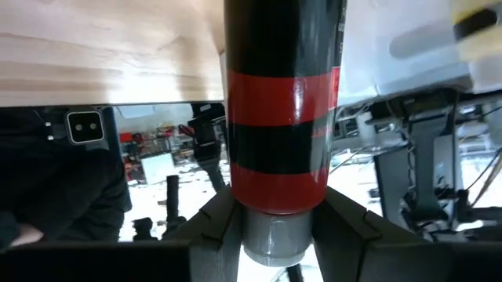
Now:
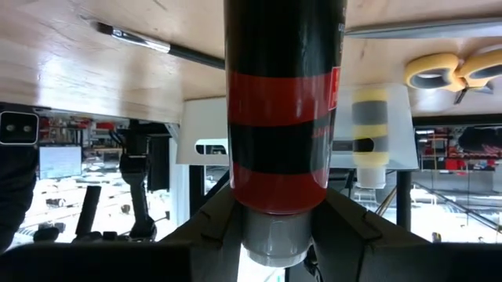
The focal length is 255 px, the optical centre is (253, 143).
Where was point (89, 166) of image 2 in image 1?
[181, 169]
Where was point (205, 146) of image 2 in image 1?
hidden
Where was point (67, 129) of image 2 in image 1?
[157, 140]
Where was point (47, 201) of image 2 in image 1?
[158, 203]
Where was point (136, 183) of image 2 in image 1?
[213, 170]
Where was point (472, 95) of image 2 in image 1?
out of view
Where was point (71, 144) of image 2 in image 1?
[163, 152]
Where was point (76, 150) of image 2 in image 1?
[168, 156]
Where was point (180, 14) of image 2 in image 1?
out of view
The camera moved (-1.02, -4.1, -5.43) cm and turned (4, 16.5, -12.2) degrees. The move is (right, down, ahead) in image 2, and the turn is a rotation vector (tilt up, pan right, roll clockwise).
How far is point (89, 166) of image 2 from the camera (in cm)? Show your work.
In image 1: (181, 169)
Lens distortion: small
Corrected for the turn = (181, 169) rotated by (-4, -16.5, 12.2) degrees = (85, 165)
Shift in x = 85 − 89 = -4 px, too small to triangulate
Depth ≈ 450.2 cm
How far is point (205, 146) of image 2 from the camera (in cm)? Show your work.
In image 1: hidden, so can't triangulate
Depth ≈ 31.8 cm
